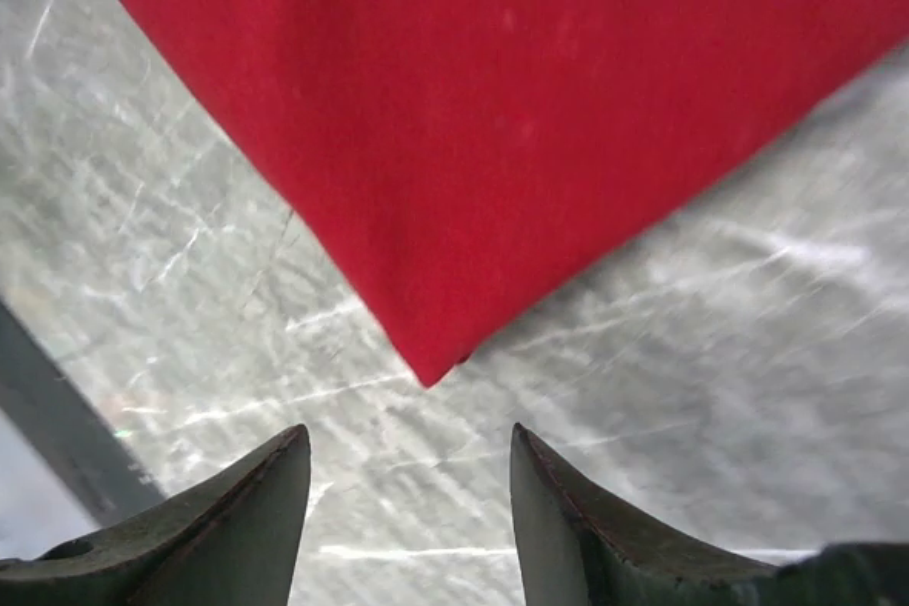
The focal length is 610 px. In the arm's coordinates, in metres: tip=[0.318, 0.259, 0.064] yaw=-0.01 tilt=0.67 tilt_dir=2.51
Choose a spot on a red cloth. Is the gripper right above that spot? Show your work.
Red cloth: at (466, 146)
Spot straight below the gripper: (502, 360)
Offset right in the picture: about -0.007 m
Offset up in the picture: about 0.064 m
Picture right, in the arm's axes = (cos(yaw), sin(yaw)) = (cos(-0.01), sin(-0.01)) = (1.000, -0.010)
Picture up, in the arm's axes = (-sin(yaw), cos(yaw)) = (0.010, 1.000)
Move = offset right * picture right + offset up * picture up = -0.007 * (1.000, -0.010) + 0.064 * (0.010, 1.000) = (-0.006, 0.064) m
Goal = tip + move = (0.318, 0.259) + (-0.006, 0.064) = (0.312, 0.323) m
Distance to move = sqrt((-0.006)^2 + 0.064^2) = 0.064 m
Lined up (within 0.02 m)? 0.064 >= 0.02, so no
